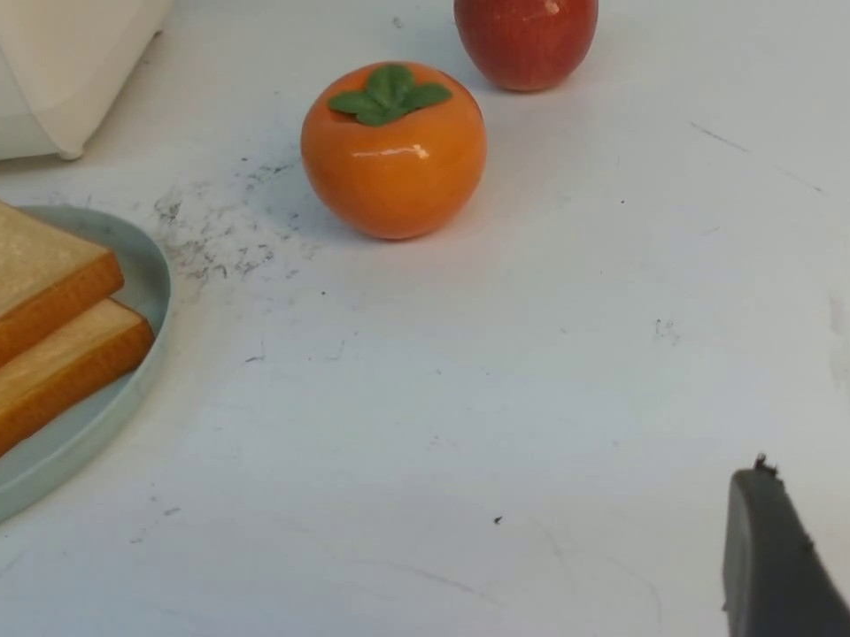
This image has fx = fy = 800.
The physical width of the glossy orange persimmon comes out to 8.1 centimeters.
